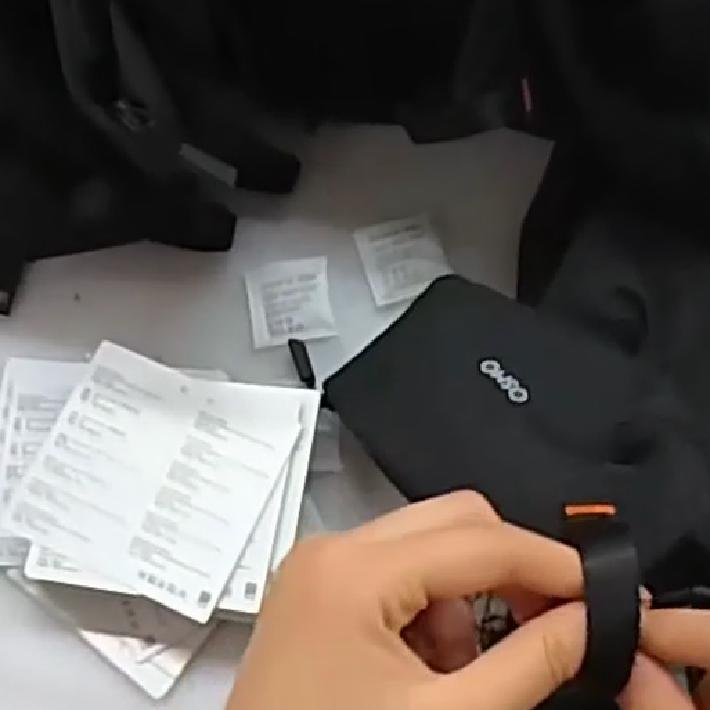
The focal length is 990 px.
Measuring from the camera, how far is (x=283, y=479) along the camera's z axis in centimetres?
42.1

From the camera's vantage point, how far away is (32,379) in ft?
1.569

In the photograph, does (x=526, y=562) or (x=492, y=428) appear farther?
(x=492, y=428)

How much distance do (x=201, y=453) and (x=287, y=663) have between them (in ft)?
0.665

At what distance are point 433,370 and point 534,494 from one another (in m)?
0.089

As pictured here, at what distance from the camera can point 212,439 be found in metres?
0.433

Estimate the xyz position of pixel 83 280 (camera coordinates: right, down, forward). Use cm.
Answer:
(-13.4, -3.7, 49.7)

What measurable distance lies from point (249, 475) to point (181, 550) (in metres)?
0.041

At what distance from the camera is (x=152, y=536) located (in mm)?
423

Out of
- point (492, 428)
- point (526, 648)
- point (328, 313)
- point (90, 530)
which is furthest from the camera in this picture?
point (328, 313)

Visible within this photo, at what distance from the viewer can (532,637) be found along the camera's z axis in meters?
0.250

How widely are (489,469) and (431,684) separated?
97mm

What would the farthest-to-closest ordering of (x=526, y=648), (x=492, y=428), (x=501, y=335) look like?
(x=501, y=335), (x=492, y=428), (x=526, y=648)

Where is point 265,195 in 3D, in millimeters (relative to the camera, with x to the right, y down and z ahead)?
(-45, -79, 494)

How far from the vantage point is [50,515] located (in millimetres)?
429

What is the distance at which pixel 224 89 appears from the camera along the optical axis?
1.322ft

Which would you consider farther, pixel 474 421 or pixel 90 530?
pixel 90 530

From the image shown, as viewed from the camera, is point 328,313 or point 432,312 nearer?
point 432,312

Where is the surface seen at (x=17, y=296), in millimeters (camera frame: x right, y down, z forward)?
(-166, -29, 496)

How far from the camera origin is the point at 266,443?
0.428 metres

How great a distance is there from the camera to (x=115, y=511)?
1.402 ft

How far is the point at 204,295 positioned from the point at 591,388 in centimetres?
21.5

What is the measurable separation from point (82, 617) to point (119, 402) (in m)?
0.094
